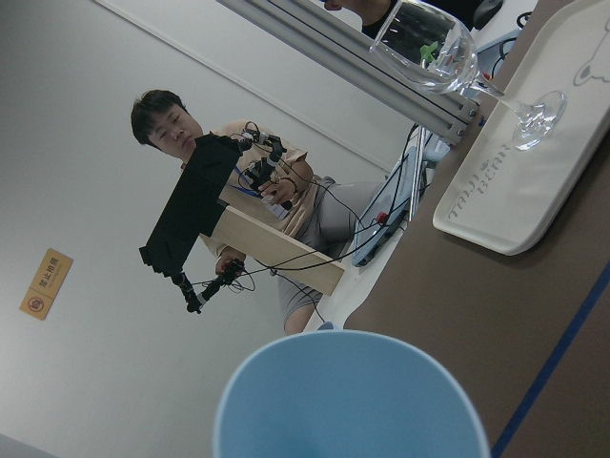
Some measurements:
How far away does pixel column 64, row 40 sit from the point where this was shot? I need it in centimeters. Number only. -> 235.4
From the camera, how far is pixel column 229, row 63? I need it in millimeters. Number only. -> 2451
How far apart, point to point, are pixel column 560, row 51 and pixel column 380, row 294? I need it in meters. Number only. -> 0.382
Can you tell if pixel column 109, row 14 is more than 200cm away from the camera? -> yes
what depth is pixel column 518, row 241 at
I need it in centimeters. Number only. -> 39.3
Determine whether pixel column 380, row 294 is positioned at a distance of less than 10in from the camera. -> no
